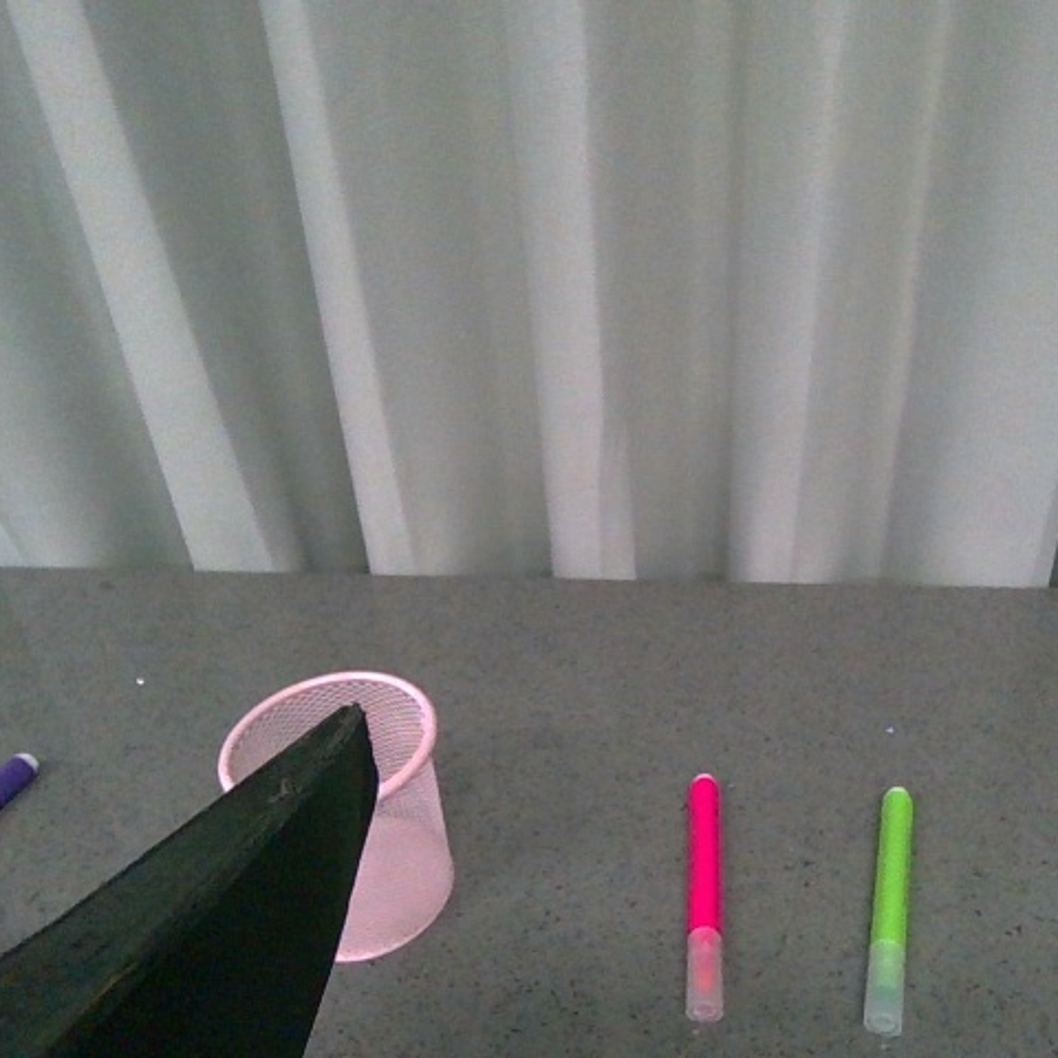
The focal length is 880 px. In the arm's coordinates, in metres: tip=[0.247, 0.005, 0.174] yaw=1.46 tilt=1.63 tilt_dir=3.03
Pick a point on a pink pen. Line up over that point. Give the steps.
Pink pen: at (704, 799)
Going straight down, the gripper lands: below the picture
Offset right in the picture: about 0.012 m
Offset up in the picture: about 0.268 m
Picture right, in the arm's axes = (cos(yaw), sin(yaw)) = (cos(1.46), sin(1.46)) = (0.111, 0.994)
Picture up, in the arm's axes = (-sin(yaw), cos(yaw)) = (-0.994, 0.111)
Move = offset right * picture right + offset up * picture up = 0.012 * (0.111, 0.994) + 0.268 * (-0.994, 0.111) = (-0.265, 0.042) m
Goal = tip + move = (0.247, 0.005) + (-0.265, 0.042) = (-0.018, 0.047) m
Length of the move = sqrt((-0.265)^2 + 0.042^2) = 0.268 m
Lined up before the move (within 0.02 m)? 0.268 >= 0.02, so no
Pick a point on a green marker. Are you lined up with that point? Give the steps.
Green marker: at (895, 825)
Going straight down, the gripper lands: below the picture
Offset right in the picture: about 0.107 m
Offset up in the picture: about 0.247 m
Picture right, in the arm's axes = (cos(yaw), sin(yaw)) = (cos(1.46), sin(1.46)) = (0.111, 0.994)
Picture up, in the arm's axes = (-sin(yaw), cos(yaw)) = (-0.994, 0.111)
Move = offset right * picture right + offset up * picture up = 0.107 * (0.111, 0.994) + 0.247 * (-0.994, 0.111) = (-0.234, 0.134) m
Goal = tip + move = (0.247, 0.005) + (-0.234, 0.134) = (0.013, 0.139) m
Length of the move = sqrt((-0.234)^2 + 0.134^2) = 0.270 m
Lined up (within 0.02 m)? 0.270 >= 0.02, so no
